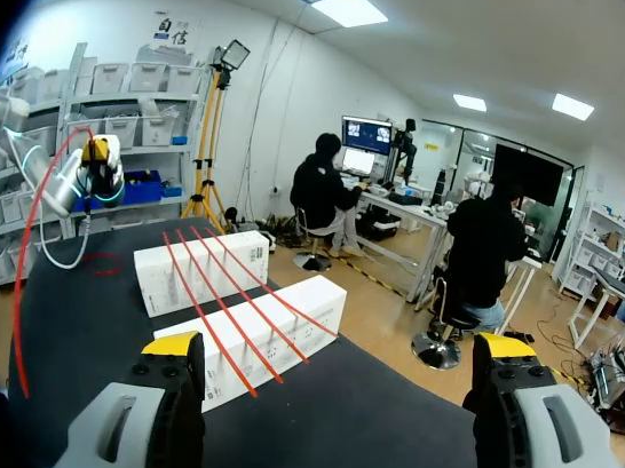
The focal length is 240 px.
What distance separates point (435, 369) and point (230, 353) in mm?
1457

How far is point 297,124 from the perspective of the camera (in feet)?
9.681

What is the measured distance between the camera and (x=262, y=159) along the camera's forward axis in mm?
2815

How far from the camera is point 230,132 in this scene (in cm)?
237.6

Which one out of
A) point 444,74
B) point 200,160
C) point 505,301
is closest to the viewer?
point 200,160

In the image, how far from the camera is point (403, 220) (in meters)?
3.855

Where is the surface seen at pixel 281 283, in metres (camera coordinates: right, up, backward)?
(-0.267, -0.408, -1.978)

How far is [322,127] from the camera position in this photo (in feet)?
10.722

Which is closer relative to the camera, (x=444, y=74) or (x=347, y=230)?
(x=347, y=230)

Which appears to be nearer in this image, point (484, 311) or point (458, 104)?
point (484, 311)

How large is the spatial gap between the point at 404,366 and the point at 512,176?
1.302 metres

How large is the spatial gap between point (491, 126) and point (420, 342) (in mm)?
5439

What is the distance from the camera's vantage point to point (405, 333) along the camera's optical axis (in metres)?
1.507

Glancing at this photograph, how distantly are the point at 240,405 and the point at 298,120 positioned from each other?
3191 millimetres

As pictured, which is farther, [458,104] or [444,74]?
[458,104]

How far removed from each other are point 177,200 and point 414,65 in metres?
3.600

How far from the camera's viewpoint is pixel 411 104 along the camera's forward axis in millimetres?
4697

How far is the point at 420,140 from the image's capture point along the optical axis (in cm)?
535.8

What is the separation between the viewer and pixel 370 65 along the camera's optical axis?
10.703ft

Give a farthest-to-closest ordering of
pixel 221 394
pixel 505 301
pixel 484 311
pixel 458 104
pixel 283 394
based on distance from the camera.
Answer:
pixel 458 104 > pixel 505 301 > pixel 484 311 > pixel 283 394 > pixel 221 394

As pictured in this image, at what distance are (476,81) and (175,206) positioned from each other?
4.251m

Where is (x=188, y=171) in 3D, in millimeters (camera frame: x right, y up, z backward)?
(-1213, 596, -2061)

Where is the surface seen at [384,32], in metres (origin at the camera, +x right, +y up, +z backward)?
(0.760, 2.392, -2.017)
